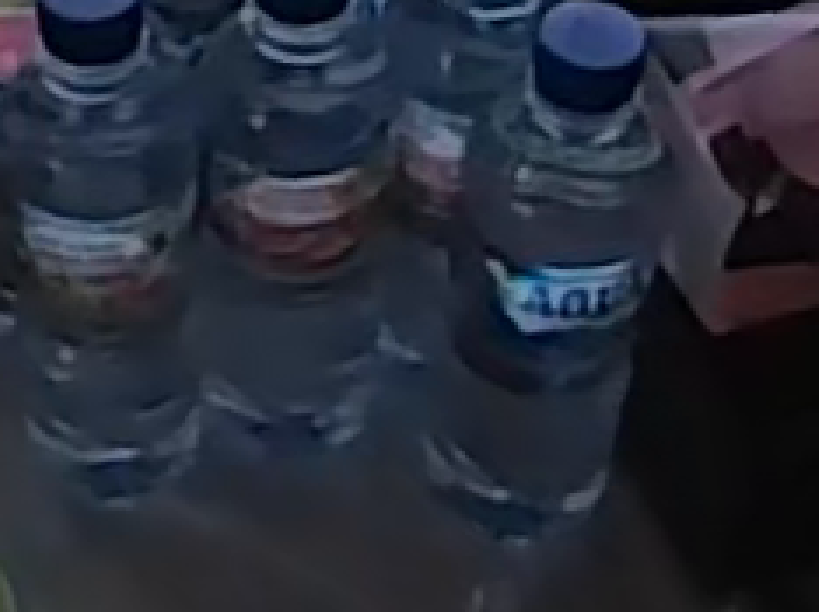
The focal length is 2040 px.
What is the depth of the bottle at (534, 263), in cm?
65.9
